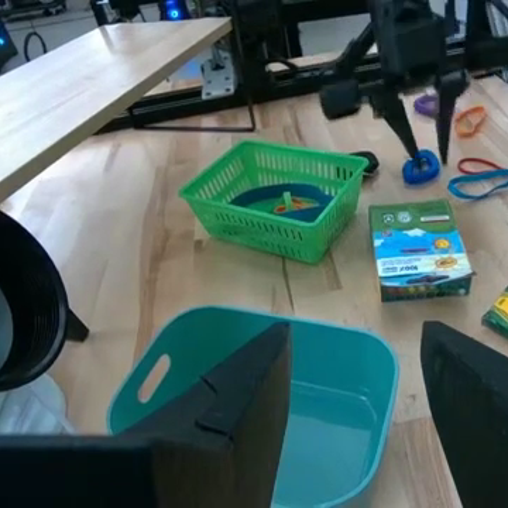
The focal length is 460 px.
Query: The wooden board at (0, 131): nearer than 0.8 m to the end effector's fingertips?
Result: yes
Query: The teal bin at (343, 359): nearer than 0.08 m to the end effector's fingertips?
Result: no
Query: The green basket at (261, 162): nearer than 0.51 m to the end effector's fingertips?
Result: yes
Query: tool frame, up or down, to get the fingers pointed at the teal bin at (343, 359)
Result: down
